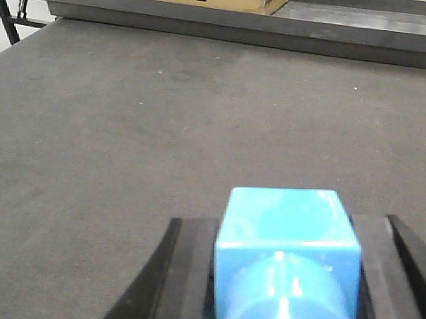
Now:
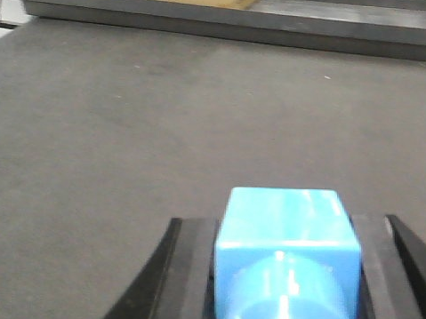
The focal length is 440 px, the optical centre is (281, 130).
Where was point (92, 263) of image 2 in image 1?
[109, 283]
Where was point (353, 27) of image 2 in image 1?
[383, 36]
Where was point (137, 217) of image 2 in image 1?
[157, 234]
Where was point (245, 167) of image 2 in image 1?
[269, 183]
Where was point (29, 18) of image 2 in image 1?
[54, 18]
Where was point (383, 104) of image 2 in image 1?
[415, 119]
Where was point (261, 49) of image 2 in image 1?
[287, 56]
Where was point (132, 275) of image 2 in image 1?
hidden
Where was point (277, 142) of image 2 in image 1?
[302, 157]
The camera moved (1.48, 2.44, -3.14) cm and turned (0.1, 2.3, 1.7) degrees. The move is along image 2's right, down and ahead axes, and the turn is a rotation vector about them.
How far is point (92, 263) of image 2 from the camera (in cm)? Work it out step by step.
Same point in image 1: (109, 283)
Lens distortion: small
Without the rotation = (109, 283) rotated by (-0.1, -2.3, -1.7) degrees = (93, 292)
Parallax in y = 292 - 263 = 29 px
Pixels from centre = 292 - 130 = 162 px
Depth = (focal length * move down - pixels from centre * move ahead) / parallax = (440 * 2.44 - 162 * (-3.14)) / 29 = (1073.6 - (-508.68)) / 29 = 1582.28 / 29 = 54.6 cm
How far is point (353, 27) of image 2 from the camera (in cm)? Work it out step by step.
Same point in image 1: (383, 36)
Lens distortion: small
Without the rotation = (383, 36) rotated by (-0.1, -2.3, -1.7) degrees = (362, 35)
Parallax in x = 362 - 353 = 9 px, too small to triangulate
Depth ≈ 97.8 cm
